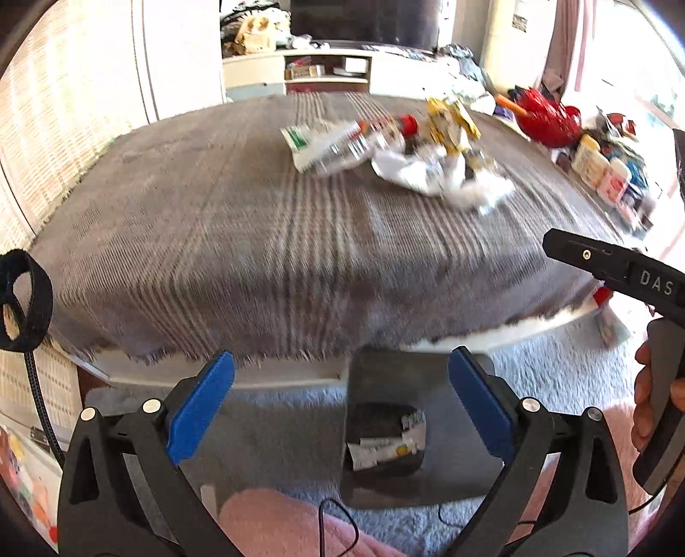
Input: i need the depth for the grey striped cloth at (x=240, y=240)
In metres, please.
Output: 0.190 metres
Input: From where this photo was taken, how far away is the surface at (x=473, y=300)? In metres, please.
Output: 0.244 metres
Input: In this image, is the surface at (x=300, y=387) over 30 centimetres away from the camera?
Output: Yes
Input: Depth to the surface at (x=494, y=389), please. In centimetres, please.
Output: 7.3 centimetres
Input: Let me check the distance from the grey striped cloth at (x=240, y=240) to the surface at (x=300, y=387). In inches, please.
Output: 14.2 inches
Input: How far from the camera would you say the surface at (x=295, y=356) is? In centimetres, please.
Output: 28.4 centimetres
